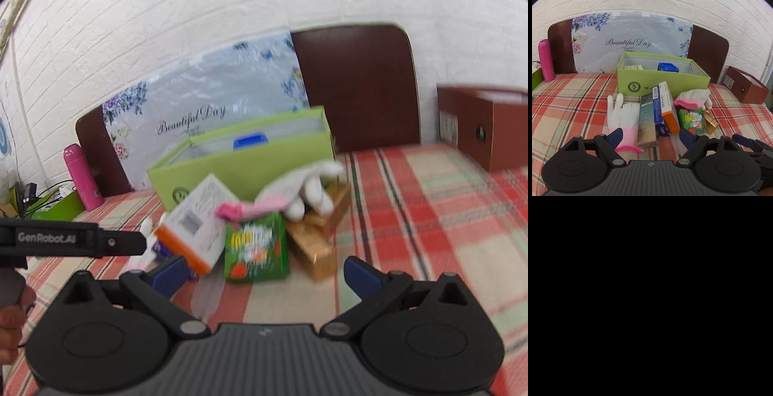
Of the white-and-orange box seen at <668, 106> and the gold box seen at <711, 122>, the lower depth value goes to the white-and-orange box.
Of the blue box seen at <668, 67> and the green box seen at <652, 77>, the lower depth value goes to the green box.
Of the surface at <650, 154> and the surface at <598, 27>, the lower depth value goes to the surface at <650, 154>.
Of the green packet seen at <692, 120> and the floral panel seen at <630, 42>, the lower depth value goes to the green packet.
Of the surface at <723, 36> and the white glove seen at <622, 114>, the lower depth value goes to the white glove seen at <622, 114>.
